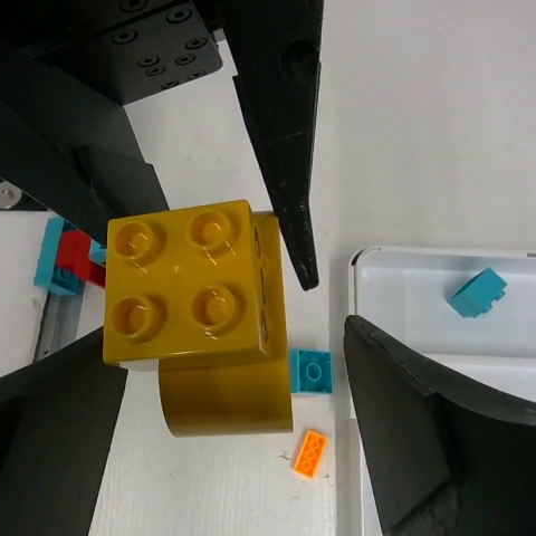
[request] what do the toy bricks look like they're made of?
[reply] Hard, shiny plastic
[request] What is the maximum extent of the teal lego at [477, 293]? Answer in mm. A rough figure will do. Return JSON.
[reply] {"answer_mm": 42}
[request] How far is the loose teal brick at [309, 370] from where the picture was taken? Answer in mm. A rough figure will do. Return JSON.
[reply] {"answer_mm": 328}
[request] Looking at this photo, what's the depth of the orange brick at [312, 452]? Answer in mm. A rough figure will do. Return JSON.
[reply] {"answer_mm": 335}
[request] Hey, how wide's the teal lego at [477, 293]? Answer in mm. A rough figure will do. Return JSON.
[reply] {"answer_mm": 26}
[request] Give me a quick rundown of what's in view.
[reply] Black gripper fingers surround the view, with mustard-yellow toy bricks up close between them. Below is a white surface with a small orange brick and some teal and red ones. On the right there's a white tray with a teal brick in it.
